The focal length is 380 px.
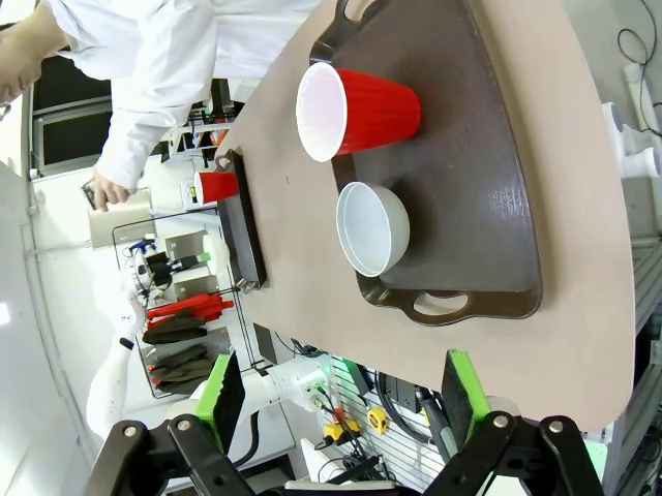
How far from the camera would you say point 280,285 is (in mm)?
903

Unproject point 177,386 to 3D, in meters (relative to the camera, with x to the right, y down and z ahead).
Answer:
(-1.852, 1.526, 3.936)

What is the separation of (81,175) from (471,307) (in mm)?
5131

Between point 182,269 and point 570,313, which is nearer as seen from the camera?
point 570,313

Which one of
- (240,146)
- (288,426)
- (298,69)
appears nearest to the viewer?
(298,69)

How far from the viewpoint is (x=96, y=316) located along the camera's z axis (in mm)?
3957

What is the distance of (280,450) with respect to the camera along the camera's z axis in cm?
457.2

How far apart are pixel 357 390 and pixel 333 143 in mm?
790

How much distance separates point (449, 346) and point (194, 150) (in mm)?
4124

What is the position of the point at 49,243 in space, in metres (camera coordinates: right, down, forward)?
(-3.606, -0.162, 3.751)

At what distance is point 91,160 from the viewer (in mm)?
4080

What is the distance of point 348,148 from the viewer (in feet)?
1.13

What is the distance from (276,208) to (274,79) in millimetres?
276

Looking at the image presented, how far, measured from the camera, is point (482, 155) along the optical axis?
1.082 ft

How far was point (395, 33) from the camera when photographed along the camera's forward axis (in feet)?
1.25

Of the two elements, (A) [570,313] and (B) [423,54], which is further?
(B) [423,54]

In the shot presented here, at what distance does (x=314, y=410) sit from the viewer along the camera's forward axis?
112.9cm

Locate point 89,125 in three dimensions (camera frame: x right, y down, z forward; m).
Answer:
(-3.332, -1.766, 4.094)

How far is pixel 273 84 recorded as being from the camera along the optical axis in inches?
27.17

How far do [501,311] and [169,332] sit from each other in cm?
421.1

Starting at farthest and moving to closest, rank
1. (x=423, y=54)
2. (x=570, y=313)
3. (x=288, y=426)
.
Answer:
(x=288, y=426)
(x=423, y=54)
(x=570, y=313)

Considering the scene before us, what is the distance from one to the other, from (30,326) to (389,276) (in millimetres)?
4445

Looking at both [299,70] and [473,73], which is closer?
[473,73]
